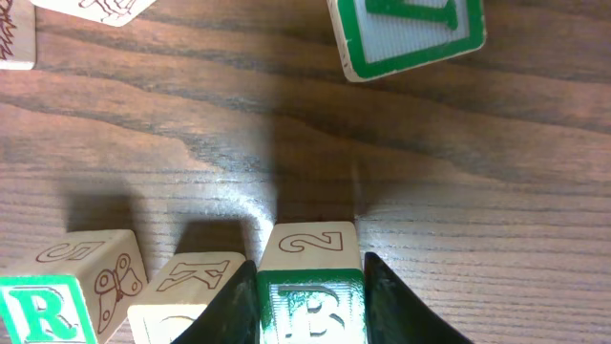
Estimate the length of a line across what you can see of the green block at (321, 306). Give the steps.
Actual span ≈ 2.8 cm
Edges: (261, 308), (363, 306)
Span in the image = √((363 - 261)² + (308 - 306)²) = 102 px
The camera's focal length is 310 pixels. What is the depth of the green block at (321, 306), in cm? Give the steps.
Depth = focal length · actual span / span in the image = 310 · 2.8 / 102 = 8.5 cm
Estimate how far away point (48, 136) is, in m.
0.113
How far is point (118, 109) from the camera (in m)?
0.108
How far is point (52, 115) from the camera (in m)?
0.111
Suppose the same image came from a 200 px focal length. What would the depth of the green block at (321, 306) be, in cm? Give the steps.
Depth = focal length · actual span / span in the image = 200 · 2.8 / 102 = 5.5 cm
